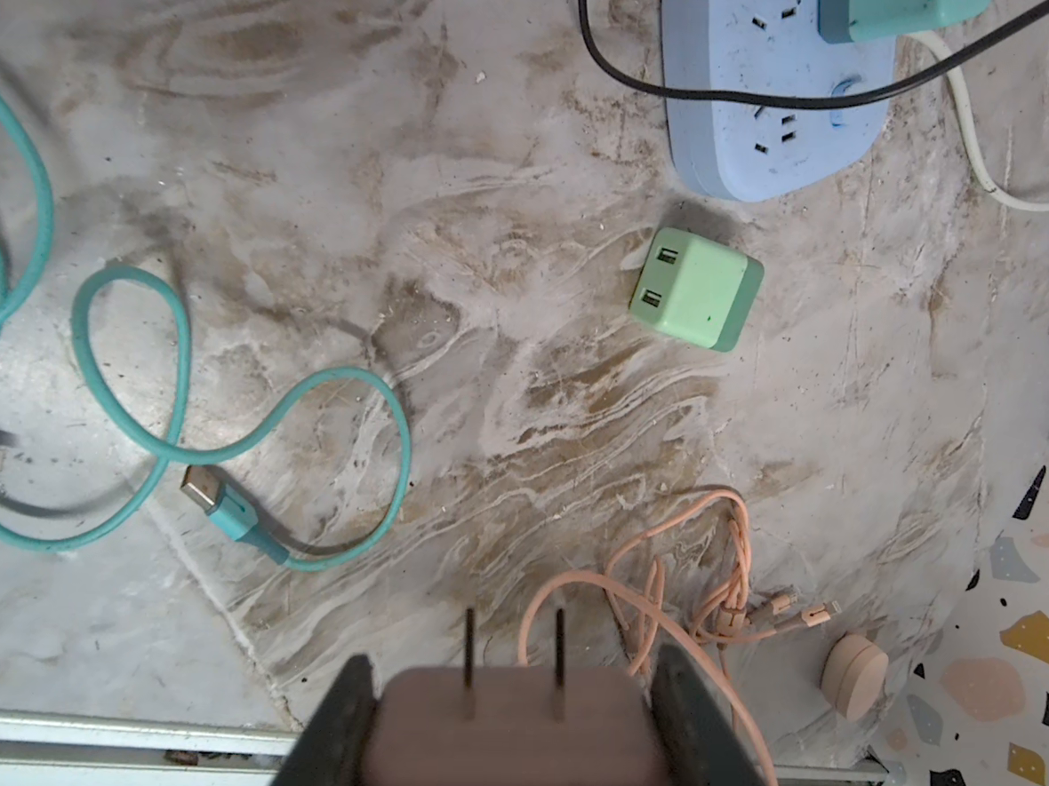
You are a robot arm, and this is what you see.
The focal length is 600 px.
**If one arm comes in from the left edge of the photo and another from the right, which arm is nearer to the green adapter, right or left?**
right

**If something struck the green adapter on its right as seen in the photo, would the green adapter move toward the middle or the edge of the frame?**
the middle

